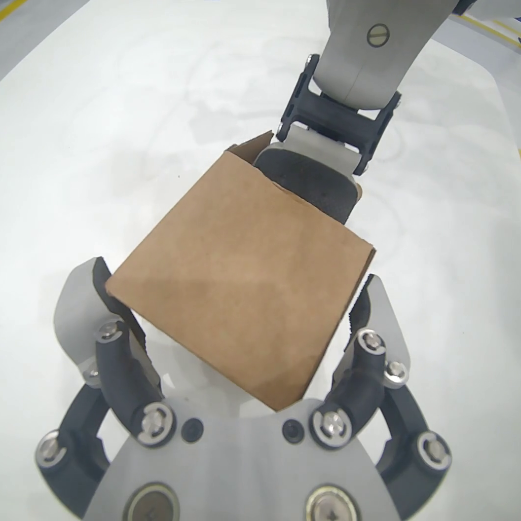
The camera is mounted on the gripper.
Query: Tell me the distance from the camera to the carton at x=240, y=295. (Unit: inches) Answer in JSON.
Result: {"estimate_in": 3.5}
Query: Does the carton at x=240, y=295 surpass 1 in in width? Answer in JSON.
Result: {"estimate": true}
